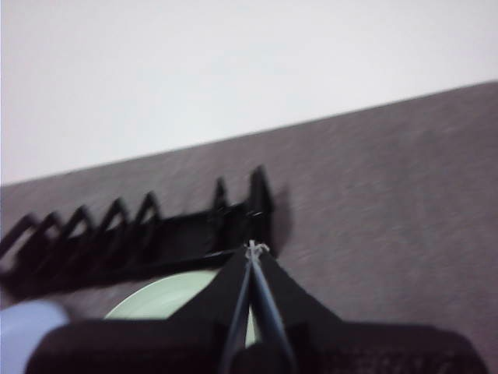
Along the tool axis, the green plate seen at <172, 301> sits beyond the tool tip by 25.0 centimeters.
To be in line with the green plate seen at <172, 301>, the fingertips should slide 10.3 centimeters to the left.
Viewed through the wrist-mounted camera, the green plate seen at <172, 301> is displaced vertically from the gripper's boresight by 21.9 centimeters down.
